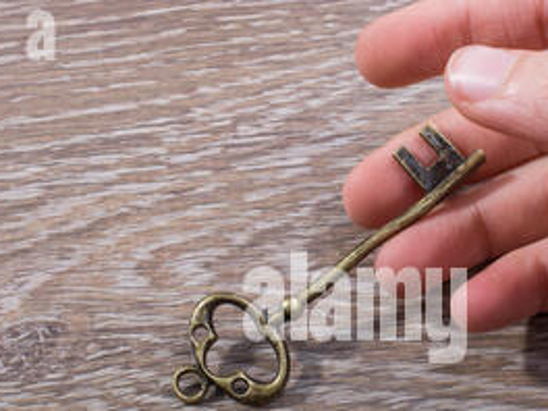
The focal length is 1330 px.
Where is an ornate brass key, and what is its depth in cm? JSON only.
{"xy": [297, 304], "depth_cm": 25.0}
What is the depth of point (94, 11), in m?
0.270
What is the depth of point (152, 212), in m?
0.262
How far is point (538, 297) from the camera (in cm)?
25.5
